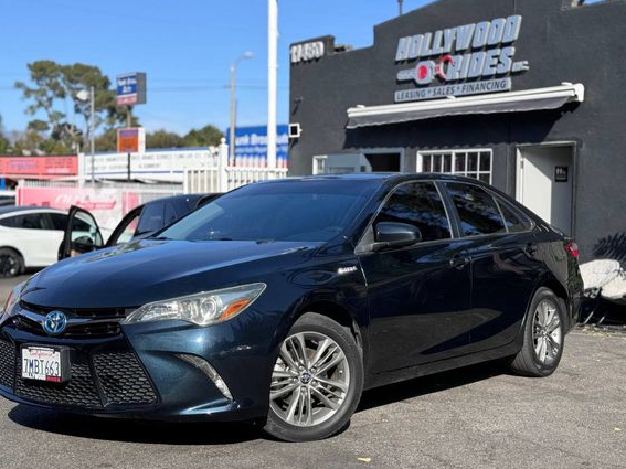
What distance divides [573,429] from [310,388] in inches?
68.5

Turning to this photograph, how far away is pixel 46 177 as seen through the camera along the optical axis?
56.9 meters

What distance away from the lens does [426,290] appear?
5.70 metres

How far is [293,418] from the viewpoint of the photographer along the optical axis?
4.89 meters

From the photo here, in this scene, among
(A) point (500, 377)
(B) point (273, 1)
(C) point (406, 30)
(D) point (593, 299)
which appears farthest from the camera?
(B) point (273, 1)

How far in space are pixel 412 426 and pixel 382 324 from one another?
26.2 inches

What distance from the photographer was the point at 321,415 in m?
5.03

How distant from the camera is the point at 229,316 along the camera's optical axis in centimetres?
458

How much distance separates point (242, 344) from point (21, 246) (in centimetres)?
1359

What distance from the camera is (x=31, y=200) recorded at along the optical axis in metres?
26.9

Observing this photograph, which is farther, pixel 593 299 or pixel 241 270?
pixel 593 299

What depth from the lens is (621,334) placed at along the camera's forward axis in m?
9.76

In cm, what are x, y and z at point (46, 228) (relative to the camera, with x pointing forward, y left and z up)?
(1755, 540, 11)

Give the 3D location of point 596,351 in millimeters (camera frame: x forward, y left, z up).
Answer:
(8442, -2746, -1133)

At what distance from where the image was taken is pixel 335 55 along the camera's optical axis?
1699 cm

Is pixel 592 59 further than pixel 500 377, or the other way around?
pixel 592 59

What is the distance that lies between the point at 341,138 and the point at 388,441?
40.3 ft

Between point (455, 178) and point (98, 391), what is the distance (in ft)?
10.7

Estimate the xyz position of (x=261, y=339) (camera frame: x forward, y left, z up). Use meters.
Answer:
(4.63, 0.28, -0.56)

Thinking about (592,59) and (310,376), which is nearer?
(310,376)

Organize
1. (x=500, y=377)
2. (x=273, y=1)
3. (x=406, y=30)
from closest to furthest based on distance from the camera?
(x=500, y=377)
(x=406, y=30)
(x=273, y=1)

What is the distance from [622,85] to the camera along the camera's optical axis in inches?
483

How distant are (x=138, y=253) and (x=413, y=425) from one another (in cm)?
202
